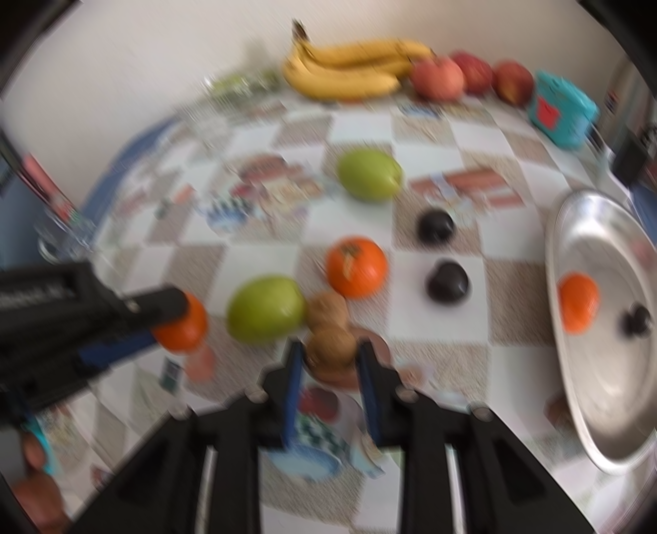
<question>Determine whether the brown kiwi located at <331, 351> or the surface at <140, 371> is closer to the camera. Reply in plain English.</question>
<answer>The nearer one is the brown kiwi located at <331, 351>.</answer>
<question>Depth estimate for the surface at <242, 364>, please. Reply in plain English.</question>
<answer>Close to 15.2 cm.</answer>
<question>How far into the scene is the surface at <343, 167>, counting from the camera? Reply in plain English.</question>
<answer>Maybe 17.1 cm.</answer>
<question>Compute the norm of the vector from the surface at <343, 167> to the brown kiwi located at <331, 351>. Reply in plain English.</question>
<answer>Best guess: 13.0 cm.</answer>
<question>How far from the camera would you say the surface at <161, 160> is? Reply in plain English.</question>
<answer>About 30.6 cm from the camera.</answer>
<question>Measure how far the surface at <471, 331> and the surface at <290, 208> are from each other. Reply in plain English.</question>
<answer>I'd say 16.4 cm.</answer>
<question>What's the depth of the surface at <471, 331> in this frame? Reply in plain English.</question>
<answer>Estimated at 13.3 cm.</answer>
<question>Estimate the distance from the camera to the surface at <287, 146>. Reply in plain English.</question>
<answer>It's 24.0 cm away.</answer>
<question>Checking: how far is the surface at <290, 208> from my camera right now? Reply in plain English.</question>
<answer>I'd estimate 20.1 cm.</answer>
